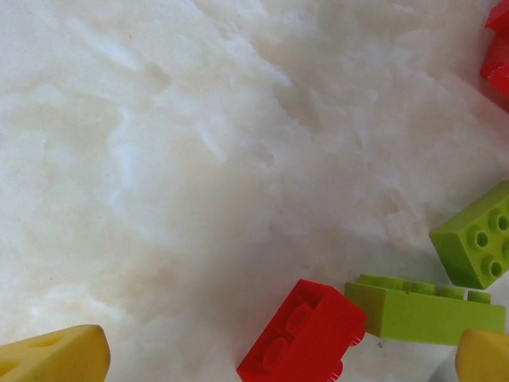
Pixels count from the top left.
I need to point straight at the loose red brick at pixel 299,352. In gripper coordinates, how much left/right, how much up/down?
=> Right 0.006 m, down 0.026 m.
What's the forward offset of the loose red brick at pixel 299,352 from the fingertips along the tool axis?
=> 0.022 m.
